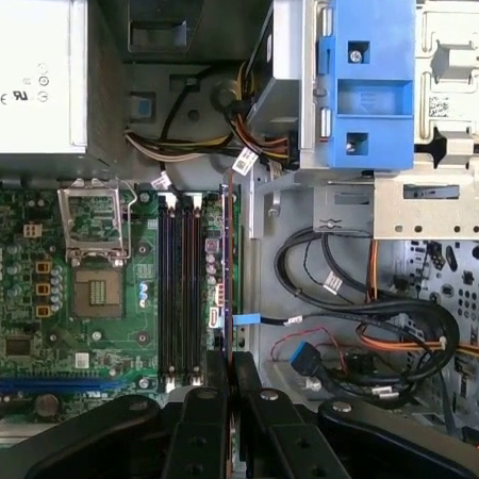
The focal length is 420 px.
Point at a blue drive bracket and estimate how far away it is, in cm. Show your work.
Position in the image: (365, 62)
Edges: (318, 81), (414, 82)
Span in the image = sqrt((414 - 318)^2 + (82 - 81)^2) = 96 px
Actual span ≈ 4.5 cm
Depth = focal length * actual span / span in the image = 420 * 4.5 / 96 = 19.7 cm
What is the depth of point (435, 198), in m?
0.21
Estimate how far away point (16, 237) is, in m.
0.34
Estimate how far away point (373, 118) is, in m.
0.20
